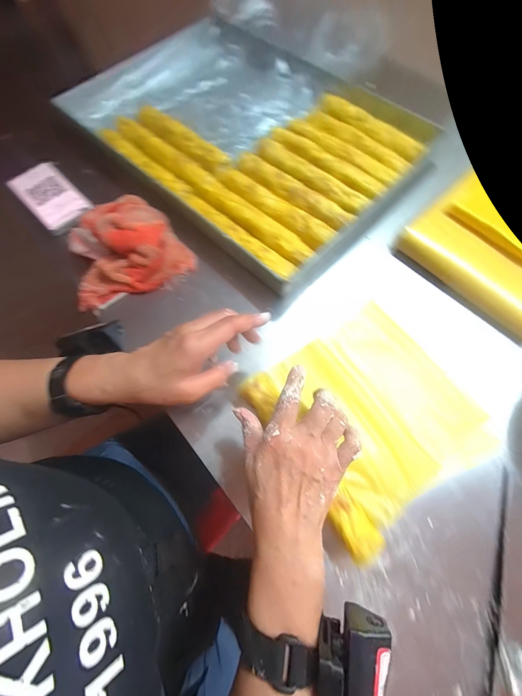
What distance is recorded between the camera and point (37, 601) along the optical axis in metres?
0.15

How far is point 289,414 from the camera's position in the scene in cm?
25.2

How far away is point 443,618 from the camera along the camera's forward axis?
25.8 cm

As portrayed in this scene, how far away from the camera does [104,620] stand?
16.5 cm

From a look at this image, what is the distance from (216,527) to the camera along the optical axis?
1.872 ft

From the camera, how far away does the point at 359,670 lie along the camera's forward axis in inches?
6.92

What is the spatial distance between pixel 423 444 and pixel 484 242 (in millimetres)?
299

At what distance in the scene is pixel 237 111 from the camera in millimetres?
495

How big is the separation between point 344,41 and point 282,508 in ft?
2.83

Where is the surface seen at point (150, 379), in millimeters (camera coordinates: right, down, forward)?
(-99, 29, 241)

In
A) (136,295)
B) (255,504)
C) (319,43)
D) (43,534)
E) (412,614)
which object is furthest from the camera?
(319,43)

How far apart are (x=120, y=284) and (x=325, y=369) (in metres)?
0.30

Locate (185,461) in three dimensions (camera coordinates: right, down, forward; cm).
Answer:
(-13.2, 19.7, 46.9)

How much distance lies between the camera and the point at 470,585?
0.27m

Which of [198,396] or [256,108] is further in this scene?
[256,108]

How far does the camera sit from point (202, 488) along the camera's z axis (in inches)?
18.45

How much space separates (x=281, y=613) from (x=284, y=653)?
2.0 cm

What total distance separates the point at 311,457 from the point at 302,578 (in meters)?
0.09

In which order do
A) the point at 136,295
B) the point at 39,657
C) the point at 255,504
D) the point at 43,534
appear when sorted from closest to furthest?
the point at 39,657 < the point at 43,534 < the point at 255,504 < the point at 136,295

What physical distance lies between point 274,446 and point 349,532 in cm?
11.8

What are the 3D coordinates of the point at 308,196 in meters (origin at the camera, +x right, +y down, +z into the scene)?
(0.072, -0.230, 0.408)

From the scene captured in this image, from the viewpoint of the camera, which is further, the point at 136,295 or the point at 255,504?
the point at 136,295
